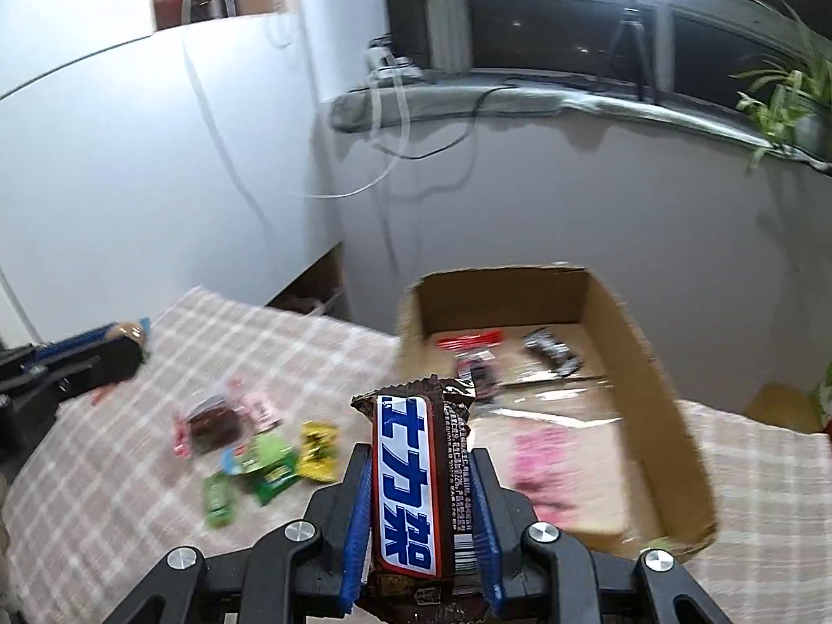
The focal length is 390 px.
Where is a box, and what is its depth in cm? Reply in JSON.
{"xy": [669, 426], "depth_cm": 21.2}
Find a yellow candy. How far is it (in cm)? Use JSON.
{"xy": [318, 453], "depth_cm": 27.8}
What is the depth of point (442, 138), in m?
0.595
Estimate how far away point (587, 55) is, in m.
0.901
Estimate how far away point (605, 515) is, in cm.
19.0
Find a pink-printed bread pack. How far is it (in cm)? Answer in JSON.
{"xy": [548, 470], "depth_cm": 20.9}
